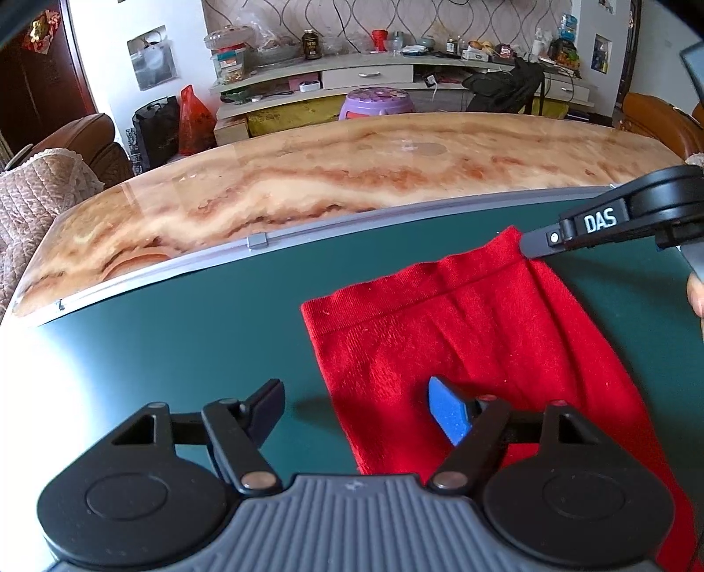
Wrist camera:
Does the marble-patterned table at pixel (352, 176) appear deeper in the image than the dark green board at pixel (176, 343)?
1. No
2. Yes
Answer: 2
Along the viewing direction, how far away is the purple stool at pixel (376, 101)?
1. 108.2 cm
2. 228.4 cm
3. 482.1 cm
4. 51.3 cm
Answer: 1
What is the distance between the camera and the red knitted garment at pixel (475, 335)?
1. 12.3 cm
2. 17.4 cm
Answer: 2
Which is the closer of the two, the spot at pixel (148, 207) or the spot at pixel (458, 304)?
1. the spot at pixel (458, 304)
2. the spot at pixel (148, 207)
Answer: 1
